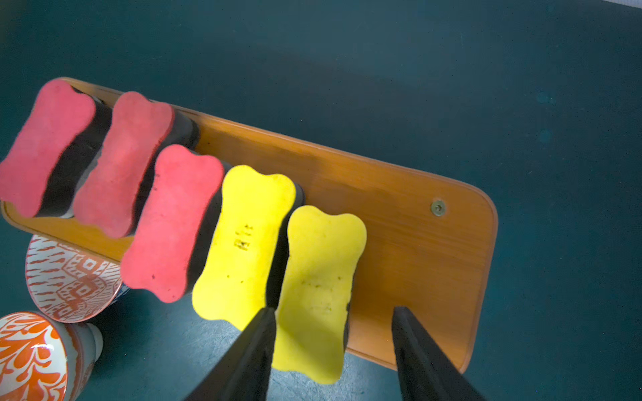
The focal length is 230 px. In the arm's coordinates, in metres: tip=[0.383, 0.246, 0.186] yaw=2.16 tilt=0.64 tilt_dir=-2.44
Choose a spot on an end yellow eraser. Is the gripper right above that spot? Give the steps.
End yellow eraser: at (320, 271)
Where the gripper would land: (336, 323)
Error right in the picture: about -0.008 m
Error up in the picture: about 0.021 m
Picture right, in the arm's axes = (cos(yaw), sin(yaw)) = (cos(2.16), sin(2.16)) = (-0.556, 0.831)
Picture up, in the arm's axes = (-sin(yaw), cos(yaw)) = (-0.831, -0.556)
Move = error right * picture right + error up * picture up = -0.008 * (-0.556, 0.831) + 0.021 * (-0.831, -0.556) = (-0.013, -0.018) m
Goal = tip + move = (0.383, 0.246) + (-0.013, -0.018) = (0.370, 0.228) m
Distance to move = sqrt((-0.013)^2 + (-0.018)^2) = 0.022 m
Lined up (within 0.02 m)? 0.022 >= 0.02, so no
